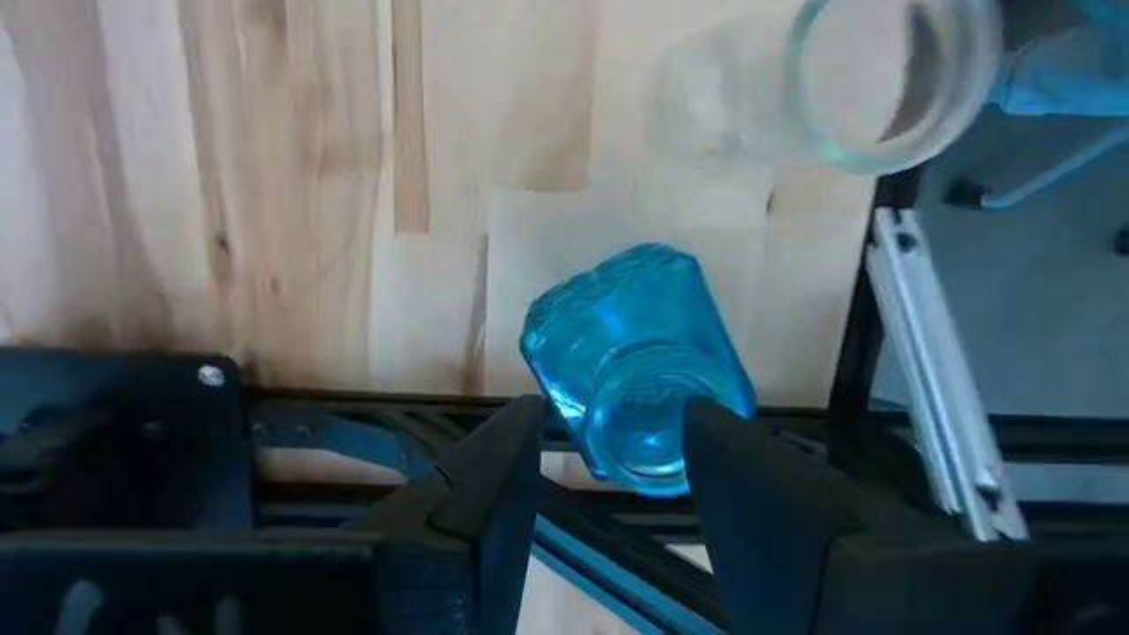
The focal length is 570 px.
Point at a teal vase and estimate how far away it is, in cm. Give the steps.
Pixel: (628, 374)
Endpoints: (561, 420), (727, 334)
Apparent size = sqrt((727 - 561)^2 + (420 - 334)^2) = 187 px
True size: about 5.7 cm
Depth = focal length * true size / apparent size = 570 * 5.7 / 187 = 17.4 cm
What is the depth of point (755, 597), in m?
0.077
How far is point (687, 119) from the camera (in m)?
0.260
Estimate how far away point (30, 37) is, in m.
0.236
